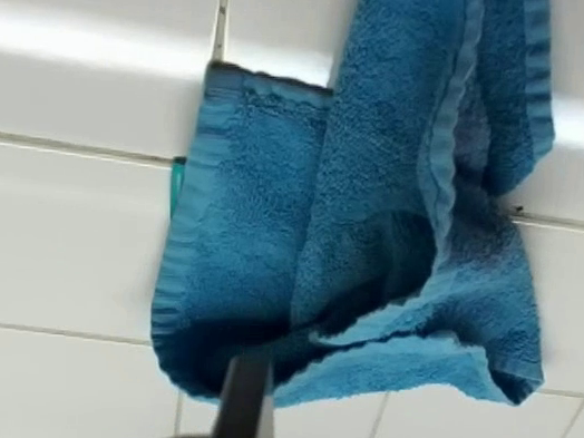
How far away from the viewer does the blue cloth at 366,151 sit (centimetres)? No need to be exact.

34cm

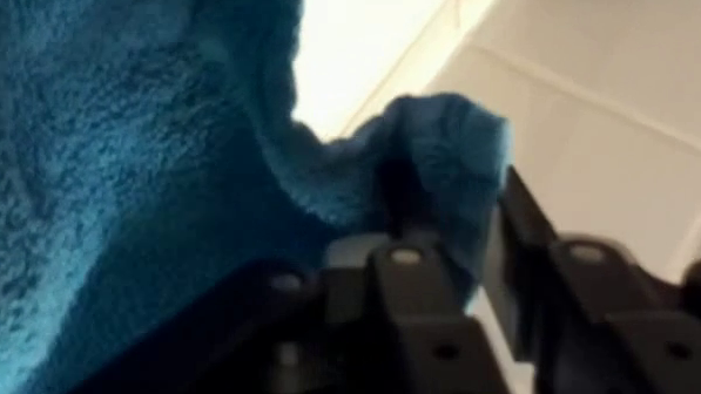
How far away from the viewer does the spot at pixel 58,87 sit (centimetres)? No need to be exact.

14cm

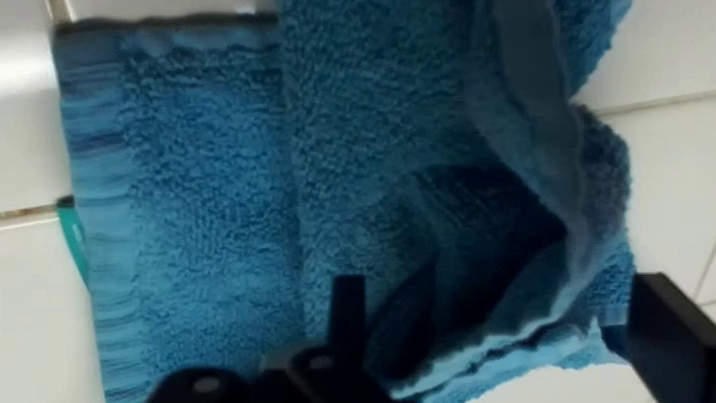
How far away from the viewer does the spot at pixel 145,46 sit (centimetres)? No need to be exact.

17cm

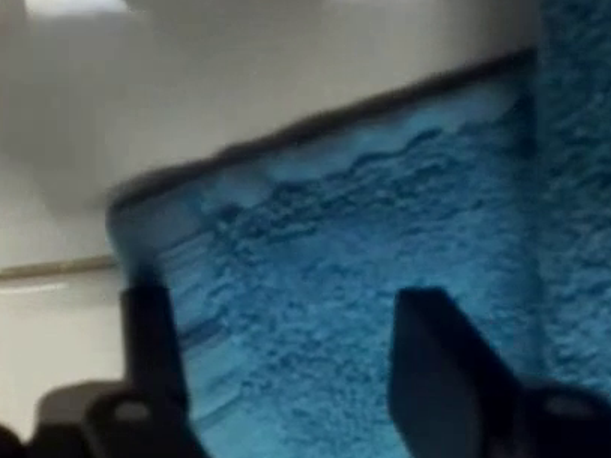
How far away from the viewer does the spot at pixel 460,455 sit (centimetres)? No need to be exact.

15cm

